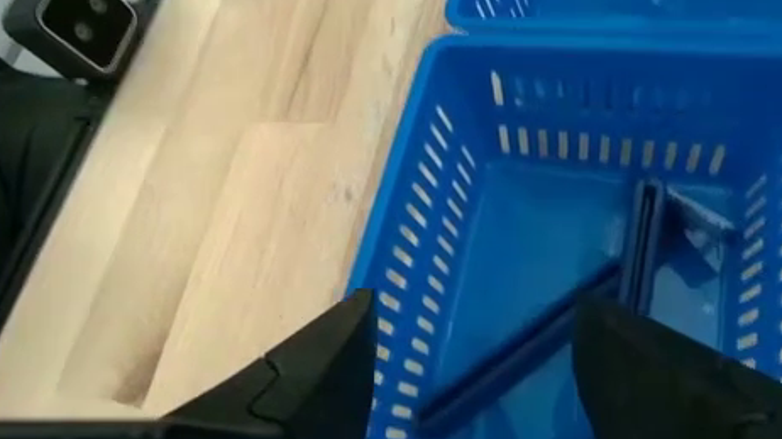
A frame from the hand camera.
range to the tray near (432, 214) ... 16.9 cm
the tray near (432, 214) offset left or right ... 0.6 cm left
